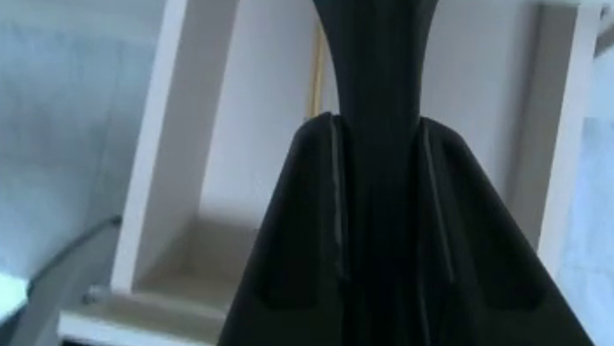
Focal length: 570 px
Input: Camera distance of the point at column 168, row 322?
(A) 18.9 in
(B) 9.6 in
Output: (A)
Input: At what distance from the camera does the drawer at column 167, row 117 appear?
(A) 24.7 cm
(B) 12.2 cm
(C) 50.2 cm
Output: (C)
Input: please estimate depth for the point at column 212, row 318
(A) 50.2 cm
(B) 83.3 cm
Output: (A)
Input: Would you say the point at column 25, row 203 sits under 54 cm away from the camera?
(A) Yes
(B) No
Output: (B)
